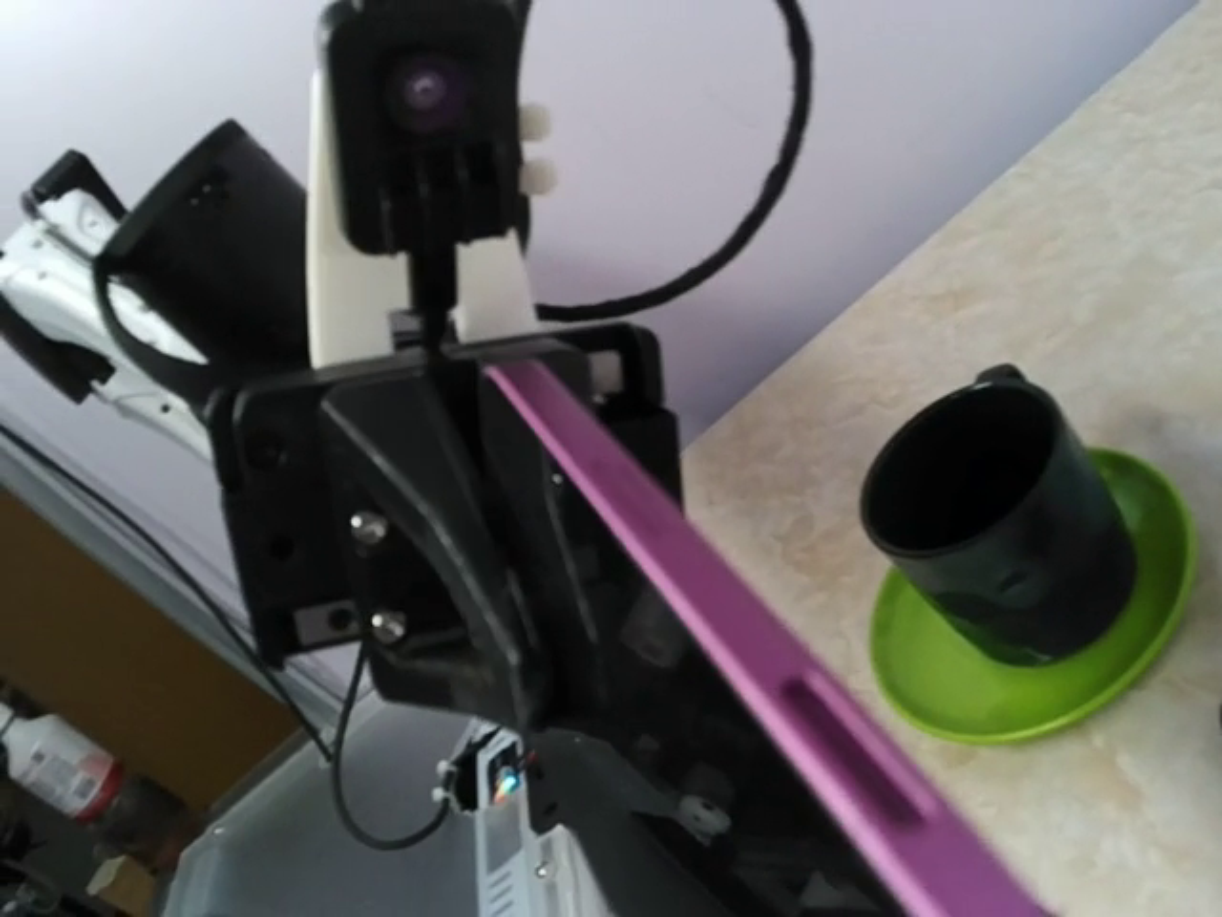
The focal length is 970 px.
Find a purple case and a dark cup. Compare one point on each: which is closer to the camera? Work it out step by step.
Purple case: at (919, 845), depth ≈ 5.3 cm
Dark cup: at (986, 501), depth ≈ 40.0 cm
Depths: 5.3 < 40.0
Answer: purple case
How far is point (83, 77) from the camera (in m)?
0.60
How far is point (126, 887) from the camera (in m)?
2.63
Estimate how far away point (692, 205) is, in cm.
70.5
